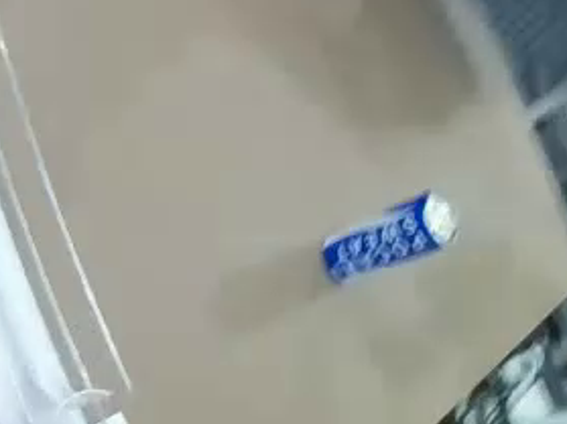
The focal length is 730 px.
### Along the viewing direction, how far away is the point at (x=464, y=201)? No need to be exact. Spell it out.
Thirty-seven inches

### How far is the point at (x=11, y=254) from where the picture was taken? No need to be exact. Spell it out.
Twenty inches

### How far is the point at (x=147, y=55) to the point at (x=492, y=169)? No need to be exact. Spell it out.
Twenty-three inches

